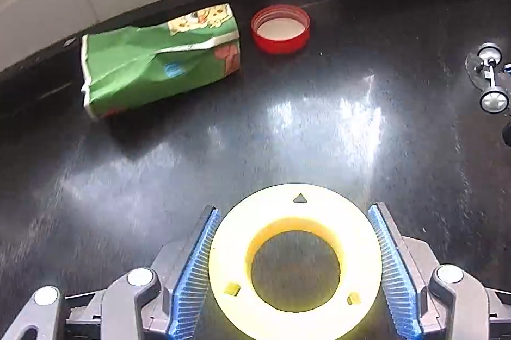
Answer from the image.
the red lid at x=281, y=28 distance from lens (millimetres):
278
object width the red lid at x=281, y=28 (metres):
0.050
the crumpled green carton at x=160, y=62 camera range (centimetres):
22.8
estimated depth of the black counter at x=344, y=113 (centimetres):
24.3
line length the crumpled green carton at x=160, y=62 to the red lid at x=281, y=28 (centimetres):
10.7
